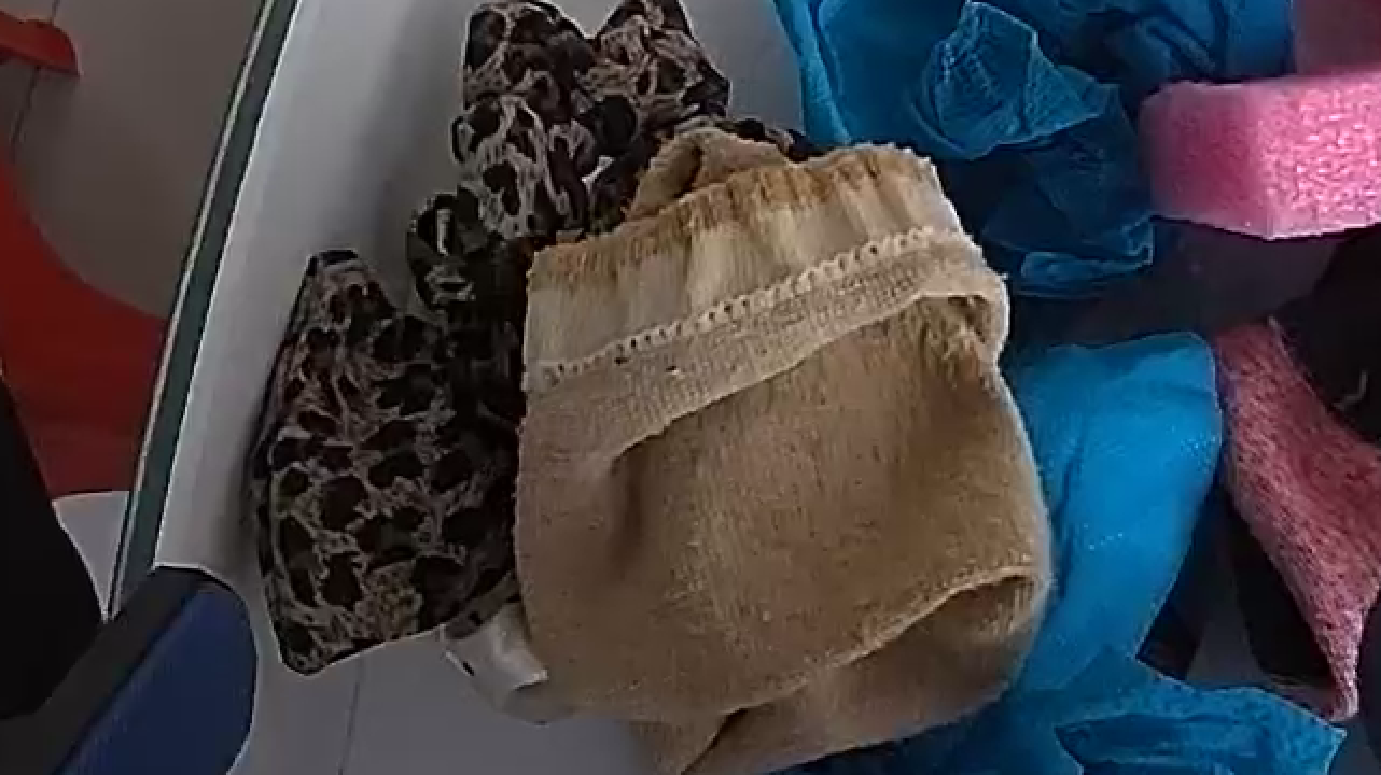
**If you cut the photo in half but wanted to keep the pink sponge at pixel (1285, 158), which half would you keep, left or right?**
right

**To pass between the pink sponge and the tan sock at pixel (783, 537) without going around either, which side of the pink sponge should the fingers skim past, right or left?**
left

